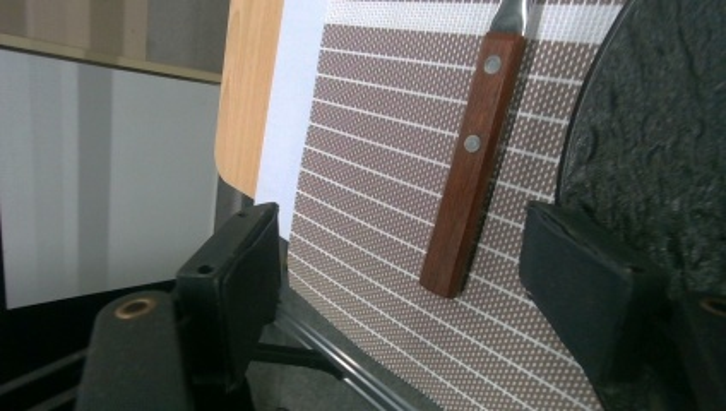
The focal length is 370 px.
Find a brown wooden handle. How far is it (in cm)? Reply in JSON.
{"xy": [468, 161], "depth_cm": 13.4}
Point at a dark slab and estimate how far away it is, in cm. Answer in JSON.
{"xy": [651, 129], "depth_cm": 9.2}
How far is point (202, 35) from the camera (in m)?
1.184
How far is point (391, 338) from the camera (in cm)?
17.7
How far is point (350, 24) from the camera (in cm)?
17.9
